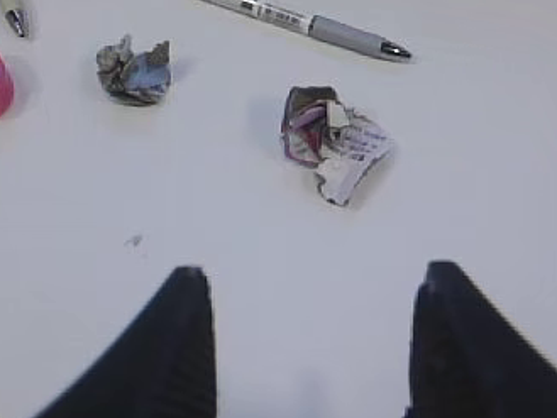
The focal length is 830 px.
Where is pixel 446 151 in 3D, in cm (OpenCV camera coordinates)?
(8.1, -2.8, 39.8)

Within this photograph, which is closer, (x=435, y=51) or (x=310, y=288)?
(x=310, y=288)

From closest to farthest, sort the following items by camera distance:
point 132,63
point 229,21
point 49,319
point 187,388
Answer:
point 187,388
point 49,319
point 132,63
point 229,21

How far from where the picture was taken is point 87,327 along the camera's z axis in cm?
36.0

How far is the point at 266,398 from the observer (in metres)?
0.341

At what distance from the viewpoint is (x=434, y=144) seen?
400mm

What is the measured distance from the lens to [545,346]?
13.65 inches

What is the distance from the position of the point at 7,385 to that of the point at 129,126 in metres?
0.132

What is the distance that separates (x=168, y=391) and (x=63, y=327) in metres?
0.284

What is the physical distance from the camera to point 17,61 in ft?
1.434

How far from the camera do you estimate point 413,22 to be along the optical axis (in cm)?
44.2

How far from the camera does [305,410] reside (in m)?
0.338

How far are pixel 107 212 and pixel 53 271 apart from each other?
35mm

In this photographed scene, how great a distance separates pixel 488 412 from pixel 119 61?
35.5 centimetres

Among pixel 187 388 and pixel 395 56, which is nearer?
pixel 187 388

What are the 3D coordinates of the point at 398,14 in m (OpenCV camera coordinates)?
(0.066, -0.107, 0.446)

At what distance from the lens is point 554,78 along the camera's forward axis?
418mm

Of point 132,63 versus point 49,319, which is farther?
point 132,63

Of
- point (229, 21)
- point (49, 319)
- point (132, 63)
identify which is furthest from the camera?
point (229, 21)

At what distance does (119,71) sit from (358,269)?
153 millimetres

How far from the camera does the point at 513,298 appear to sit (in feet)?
1.173

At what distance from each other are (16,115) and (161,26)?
0.090 meters

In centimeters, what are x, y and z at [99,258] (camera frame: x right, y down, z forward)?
(-7.9, 2.1, 37.6)
